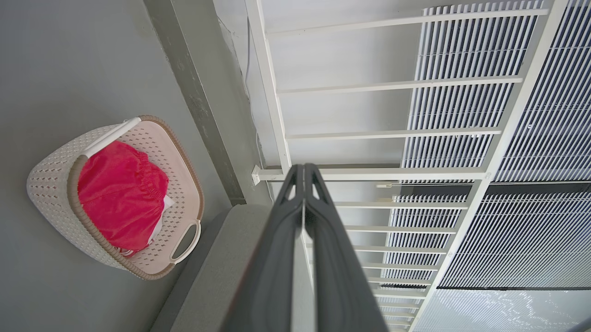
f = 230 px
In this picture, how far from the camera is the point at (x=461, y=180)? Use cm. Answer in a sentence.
Measured from the camera, the point at (x=461, y=180) is 96.5cm away.

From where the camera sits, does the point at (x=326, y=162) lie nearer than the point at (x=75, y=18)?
No.

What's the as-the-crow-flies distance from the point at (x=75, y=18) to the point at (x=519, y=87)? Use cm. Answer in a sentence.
The point at (x=75, y=18) and the point at (x=519, y=87) sit about 114.9cm from each other.

